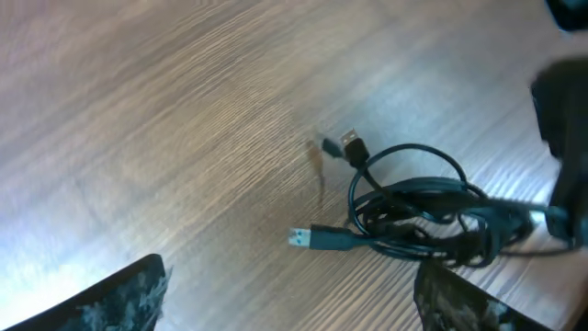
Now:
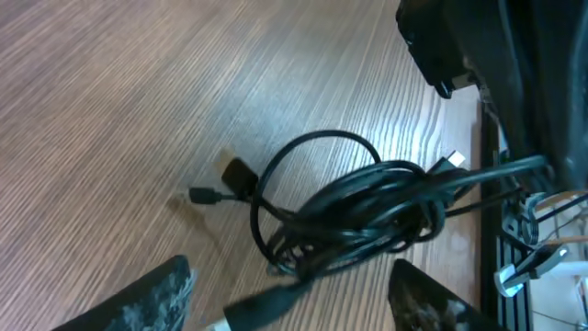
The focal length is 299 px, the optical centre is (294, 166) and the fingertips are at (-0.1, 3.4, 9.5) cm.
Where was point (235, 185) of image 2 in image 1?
[352, 155]
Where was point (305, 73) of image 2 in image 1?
[451, 92]
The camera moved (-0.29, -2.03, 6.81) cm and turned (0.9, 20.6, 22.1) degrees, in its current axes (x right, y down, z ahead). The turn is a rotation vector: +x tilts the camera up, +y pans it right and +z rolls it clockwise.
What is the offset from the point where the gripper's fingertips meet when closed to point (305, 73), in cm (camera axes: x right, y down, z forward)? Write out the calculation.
Match in image 1: (451, 92)
Lens distortion: small
With the camera's turn undone = (451, 92) rotated by (-0.9, -20.6, -22.1) degrees = (300, 74)
Disparity in x = 300 - 305 = -5 px, too small to triangulate
Depth by eye ≈ 32.6 cm
Right of the camera = (x - centre x) · depth / focal length = (305 - 294) · 32.6 / 299 = 1.2 cm
Down from the camera = (y - centre y) · depth / focal length = (73 - 166) · 32.6 / 299 = -10.1 cm
From the fingertips = (right, down, depth) - fingertips = (1.2, -10.1, 32.6) - (-0.1, 3.4, 9.5) = (1.3, -13.5, 23.1) cm
If I closed now, would that point be between the fingertips? no
